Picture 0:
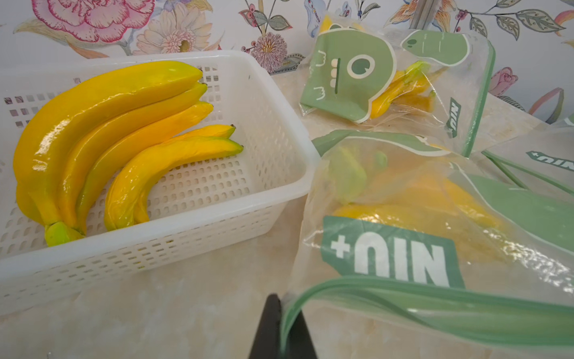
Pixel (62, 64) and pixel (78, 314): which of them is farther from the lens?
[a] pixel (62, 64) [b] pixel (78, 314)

a

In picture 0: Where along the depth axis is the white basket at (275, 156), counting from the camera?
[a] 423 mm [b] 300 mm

b

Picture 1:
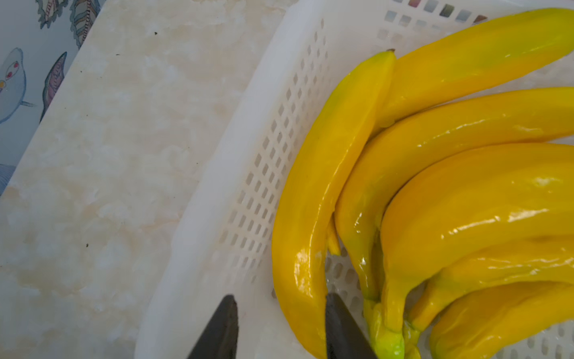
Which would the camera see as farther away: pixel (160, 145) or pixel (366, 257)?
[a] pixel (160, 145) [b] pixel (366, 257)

a

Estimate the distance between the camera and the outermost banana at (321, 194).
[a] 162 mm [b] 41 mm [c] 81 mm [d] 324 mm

a

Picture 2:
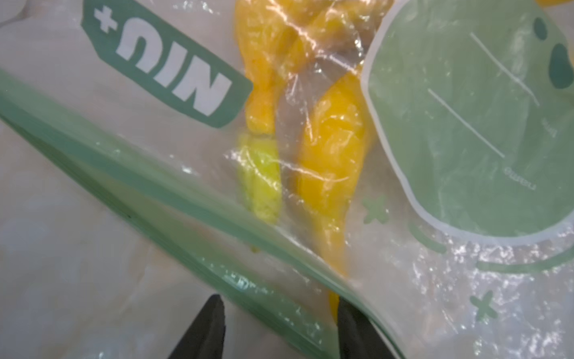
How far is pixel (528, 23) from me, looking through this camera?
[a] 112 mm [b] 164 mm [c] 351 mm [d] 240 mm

a

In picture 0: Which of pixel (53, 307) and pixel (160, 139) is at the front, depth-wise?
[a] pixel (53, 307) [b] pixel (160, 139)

a

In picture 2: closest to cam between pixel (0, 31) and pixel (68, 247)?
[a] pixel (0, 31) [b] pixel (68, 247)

b

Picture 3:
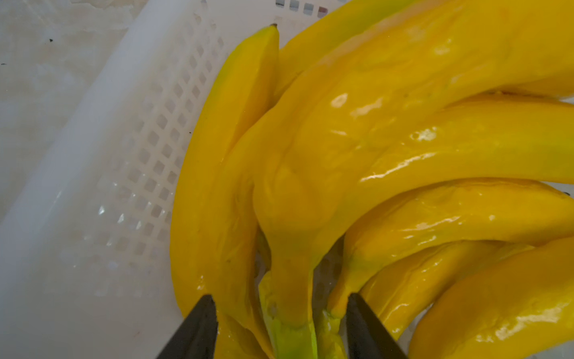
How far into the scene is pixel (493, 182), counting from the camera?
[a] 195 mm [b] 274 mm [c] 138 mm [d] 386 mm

c

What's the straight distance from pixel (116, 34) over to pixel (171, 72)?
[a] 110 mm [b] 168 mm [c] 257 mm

b

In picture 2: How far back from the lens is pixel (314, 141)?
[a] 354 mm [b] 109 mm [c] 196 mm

b

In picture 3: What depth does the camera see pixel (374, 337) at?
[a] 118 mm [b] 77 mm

b

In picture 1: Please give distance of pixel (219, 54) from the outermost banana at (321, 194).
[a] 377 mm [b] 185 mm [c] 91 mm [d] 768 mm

b

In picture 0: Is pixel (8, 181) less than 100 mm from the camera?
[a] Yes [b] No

b

